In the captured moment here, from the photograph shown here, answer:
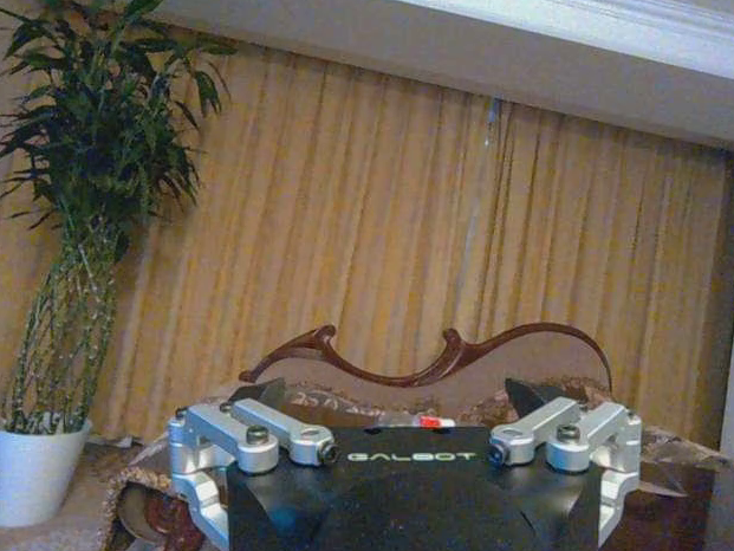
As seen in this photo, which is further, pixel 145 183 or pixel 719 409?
pixel 719 409

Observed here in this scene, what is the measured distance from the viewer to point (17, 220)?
95.19 inches

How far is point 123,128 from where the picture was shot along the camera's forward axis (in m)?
1.81

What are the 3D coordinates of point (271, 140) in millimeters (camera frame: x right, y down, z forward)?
(-531, -751, 2589)

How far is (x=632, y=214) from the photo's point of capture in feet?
9.14

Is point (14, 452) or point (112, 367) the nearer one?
point (14, 452)

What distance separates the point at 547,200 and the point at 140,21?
223.6 cm

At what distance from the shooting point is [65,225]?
1.80 meters

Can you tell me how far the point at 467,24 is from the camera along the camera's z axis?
1966mm

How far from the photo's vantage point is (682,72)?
6.626ft

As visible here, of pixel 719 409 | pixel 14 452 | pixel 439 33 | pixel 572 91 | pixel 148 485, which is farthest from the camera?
pixel 719 409

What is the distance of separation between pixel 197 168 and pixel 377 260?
43.29 inches

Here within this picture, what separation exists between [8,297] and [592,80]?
3.14 m

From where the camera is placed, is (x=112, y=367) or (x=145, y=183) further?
(x=112, y=367)

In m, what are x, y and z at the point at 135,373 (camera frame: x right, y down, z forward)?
(-1.229, 0.518, 2.468)

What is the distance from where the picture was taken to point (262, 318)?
2553 mm

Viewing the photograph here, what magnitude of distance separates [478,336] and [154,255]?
183.1 centimetres

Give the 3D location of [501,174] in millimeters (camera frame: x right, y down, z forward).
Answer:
(790, -593, 2721)

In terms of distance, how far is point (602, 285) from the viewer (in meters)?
2.74

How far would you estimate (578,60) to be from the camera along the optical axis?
6.848 ft

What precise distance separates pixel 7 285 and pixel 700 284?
3916 mm

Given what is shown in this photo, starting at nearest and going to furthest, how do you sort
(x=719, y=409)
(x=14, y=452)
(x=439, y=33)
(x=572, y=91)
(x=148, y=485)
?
1. (x=148, y=485)
2. (x=14, y=452)
3. (x=439, y=33)
4. (x=572, y=91)
5. (x=719, y=409)

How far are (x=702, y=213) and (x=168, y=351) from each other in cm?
324.9
